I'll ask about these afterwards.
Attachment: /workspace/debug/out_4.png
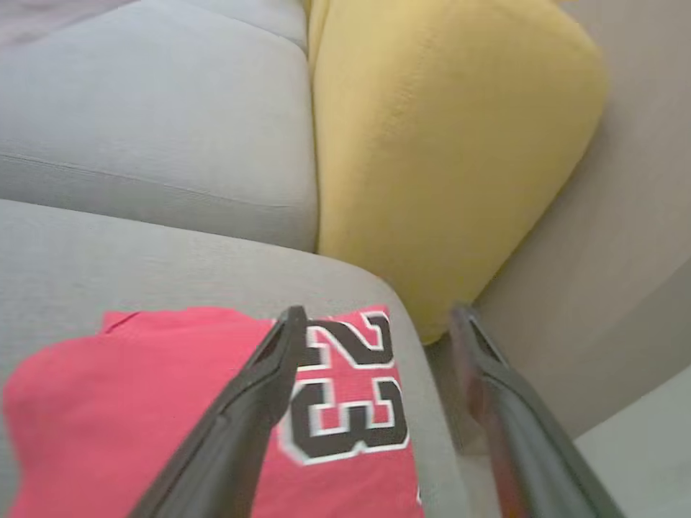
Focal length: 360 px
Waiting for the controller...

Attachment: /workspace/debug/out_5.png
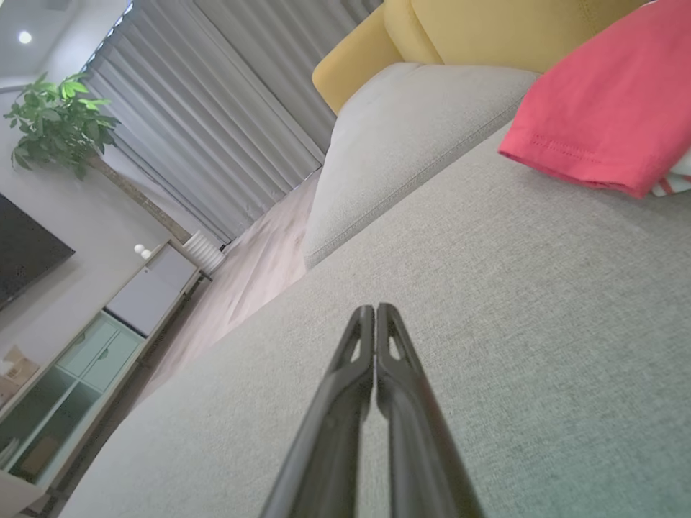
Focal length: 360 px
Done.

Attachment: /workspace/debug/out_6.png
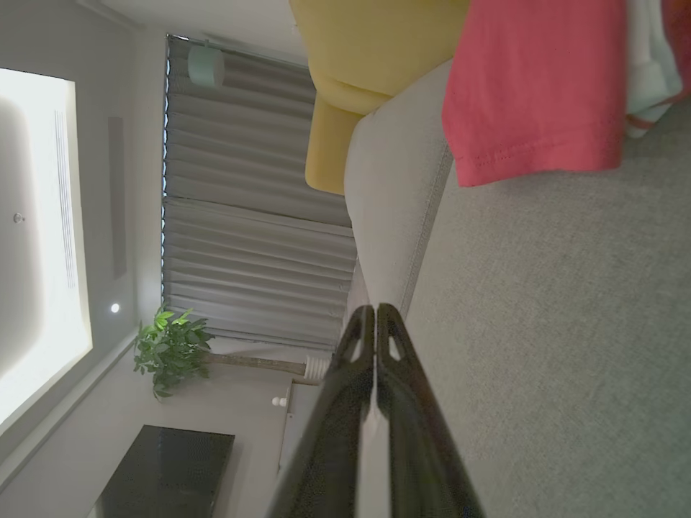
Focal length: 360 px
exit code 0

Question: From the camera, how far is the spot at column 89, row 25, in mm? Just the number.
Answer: 2755

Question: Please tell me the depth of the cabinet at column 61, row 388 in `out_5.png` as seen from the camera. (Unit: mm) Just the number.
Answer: 1915

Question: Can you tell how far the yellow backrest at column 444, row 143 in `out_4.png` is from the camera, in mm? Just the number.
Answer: 435

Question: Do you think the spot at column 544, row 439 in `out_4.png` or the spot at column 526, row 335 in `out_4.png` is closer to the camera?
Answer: spot at column 544, row 439 in `out_4.png`

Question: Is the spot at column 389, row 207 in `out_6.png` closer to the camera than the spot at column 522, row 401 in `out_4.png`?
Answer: no

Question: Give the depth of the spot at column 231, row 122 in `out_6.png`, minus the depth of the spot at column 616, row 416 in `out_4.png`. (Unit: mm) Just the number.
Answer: 2985

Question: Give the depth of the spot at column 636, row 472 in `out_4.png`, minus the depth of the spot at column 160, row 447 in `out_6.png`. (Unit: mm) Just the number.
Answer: -2095

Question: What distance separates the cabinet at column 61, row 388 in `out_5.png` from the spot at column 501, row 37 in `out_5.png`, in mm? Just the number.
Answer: 2471

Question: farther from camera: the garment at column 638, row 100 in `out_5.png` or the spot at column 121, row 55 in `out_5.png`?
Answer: spot at column 121, row 55 in `out_5.png`

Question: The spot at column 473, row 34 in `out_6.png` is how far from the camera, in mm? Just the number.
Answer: 201

